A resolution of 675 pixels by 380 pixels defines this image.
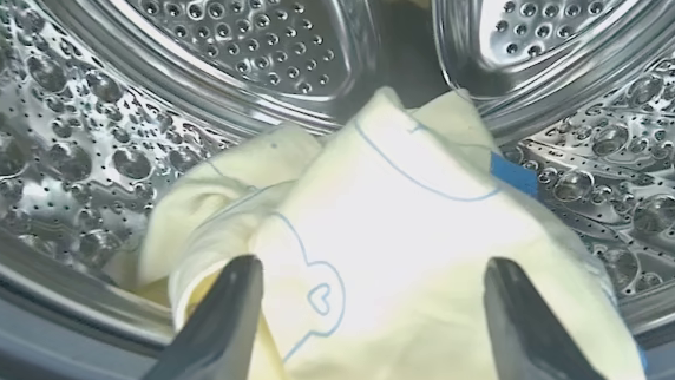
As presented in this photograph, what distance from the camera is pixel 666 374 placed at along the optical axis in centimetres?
17.0

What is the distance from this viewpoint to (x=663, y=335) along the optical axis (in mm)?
176

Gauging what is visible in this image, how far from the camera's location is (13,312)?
7.72 inches

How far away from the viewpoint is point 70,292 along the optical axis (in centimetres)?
21.8
